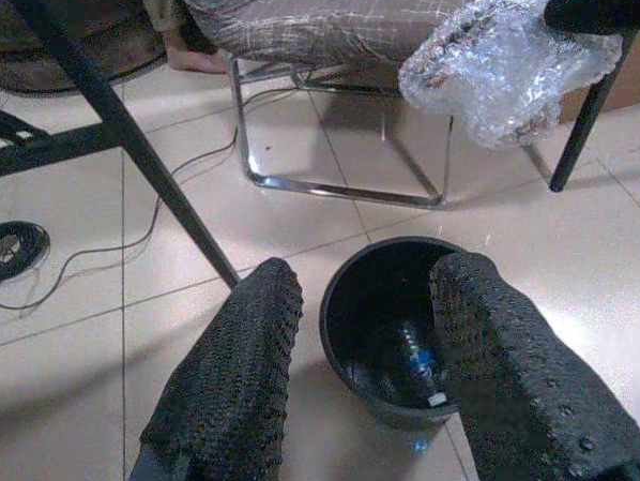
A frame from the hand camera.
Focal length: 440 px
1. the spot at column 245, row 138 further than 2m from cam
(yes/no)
No.
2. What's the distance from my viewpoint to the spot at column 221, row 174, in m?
1.070m.
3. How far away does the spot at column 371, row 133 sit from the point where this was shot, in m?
1.075m.
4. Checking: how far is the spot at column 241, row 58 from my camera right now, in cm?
75.6cm.
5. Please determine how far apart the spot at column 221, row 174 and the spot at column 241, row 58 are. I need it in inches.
14.4in.
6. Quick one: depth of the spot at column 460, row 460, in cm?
68.9cm.
